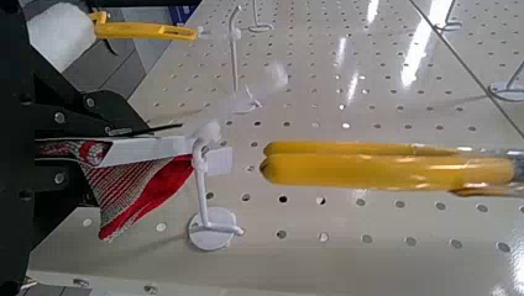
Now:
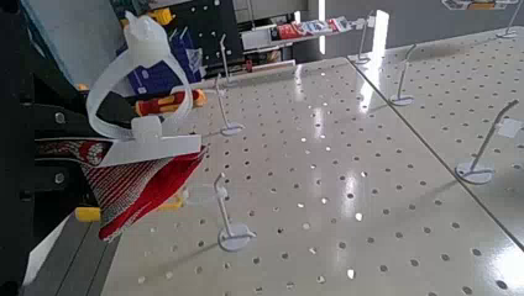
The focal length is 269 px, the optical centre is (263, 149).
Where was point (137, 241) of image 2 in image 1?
[148, 94]
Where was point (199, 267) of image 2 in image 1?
[201, 119]
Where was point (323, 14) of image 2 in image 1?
out of view
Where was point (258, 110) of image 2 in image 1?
[291, 16]
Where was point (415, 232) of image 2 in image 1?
[426, 127]
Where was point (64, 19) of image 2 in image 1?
out of view
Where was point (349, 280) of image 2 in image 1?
hidden
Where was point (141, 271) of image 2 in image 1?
[147, 115]
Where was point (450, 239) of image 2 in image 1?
[462, 138]
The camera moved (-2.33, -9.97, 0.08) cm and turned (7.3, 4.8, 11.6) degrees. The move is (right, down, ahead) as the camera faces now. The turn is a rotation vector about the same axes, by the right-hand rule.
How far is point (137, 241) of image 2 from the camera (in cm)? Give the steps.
Match in image 1: (148, 94)
Lens distortion: small
Without the rotation = (148, 94) rotated by (-7.3, -4.8, -11.6) degrees = (116, 154)
Parallax in y = 154 − 241 = -87 px
Pixels from centre = 154 − 149 = 5 px
Depth = (focal length × move down − pixels from centre × move ahead) / parallax = (269 × (-9.97) − 5 × 0.08) / (-87) = (-2681.93 − 0.4) / (-87) = -2682.33 / (-87) = 30.8 cm
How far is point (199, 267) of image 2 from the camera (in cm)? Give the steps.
Match in image 1: (201, 119)
Lens distortion: small
Without the rotation = (201, 119) rotated by (-7.3, -4.8, -11.6) degrees = (176, 169)
Parallax in y = 169 − 267 = -98 px
Pixels from centre = 169 − 149 = 20 px
Depth = (focal length × move down − pixels from centre × move ahead) / parallax = (269 × (-9.97) − 20 × 0.08) / (-98) = (-2681.93 − 1.6) / (-98) = -2683.53 / (-98) = 27.4 cm
